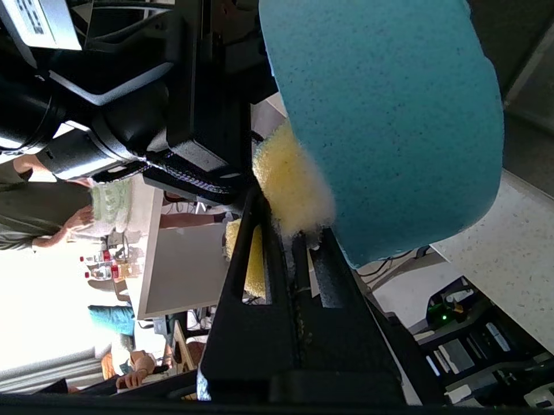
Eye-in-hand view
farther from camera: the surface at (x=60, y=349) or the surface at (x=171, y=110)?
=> The surface at (x=60, y=349).
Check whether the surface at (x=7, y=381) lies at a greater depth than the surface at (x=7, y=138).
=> Yes.
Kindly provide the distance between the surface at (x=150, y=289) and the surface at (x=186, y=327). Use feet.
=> 1.3 feet.
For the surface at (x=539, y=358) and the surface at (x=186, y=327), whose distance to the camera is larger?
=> The surface at (x=186, y=327).
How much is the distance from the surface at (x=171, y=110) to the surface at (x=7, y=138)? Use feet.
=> 0.3 feet.
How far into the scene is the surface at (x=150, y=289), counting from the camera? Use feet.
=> 5.7 feet.
